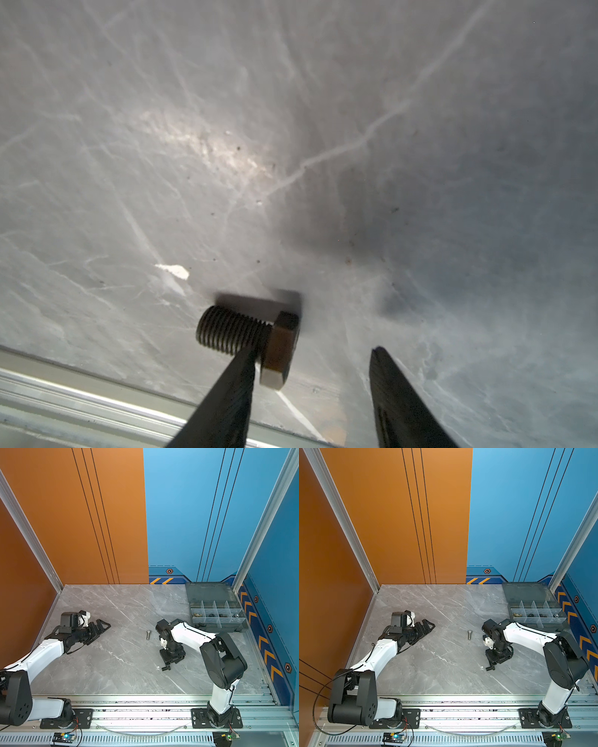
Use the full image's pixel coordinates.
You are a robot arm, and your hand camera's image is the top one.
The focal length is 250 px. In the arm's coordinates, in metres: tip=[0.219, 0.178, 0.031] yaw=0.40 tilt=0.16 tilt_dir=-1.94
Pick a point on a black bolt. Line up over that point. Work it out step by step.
Black bolt: pixel (248, 337)
Where the gripper would land: (314, 315)
Error right in the image ≈ -0.024 m
Error up in the image ≈ 0.003 m
Image right, in the arm's axes = (cos(yaw), sin(yaw)) = (cos(0.40), sin(0.40)) = (0.921, 0.389)
Image up, in the arm's axes = (-sin(yaw), cos(yaw)) = (-0.389, 0.921)
Move = error right · image right + error up · image up = -0.024 · (0.921, 0.389) + 0.003 · (-0.389, 0.921) = (-0.023, -0.007) m
New position = tip + move = (0.219, 0.178) + (-0.023, -0.007) = (0.196, 0.171) m
Distance to move = √((-0.023)² + (-0.007)²) = 0.024 m
Lined up to begin with (within 0.02 m)? 0.024 ≥ 0.02, so no
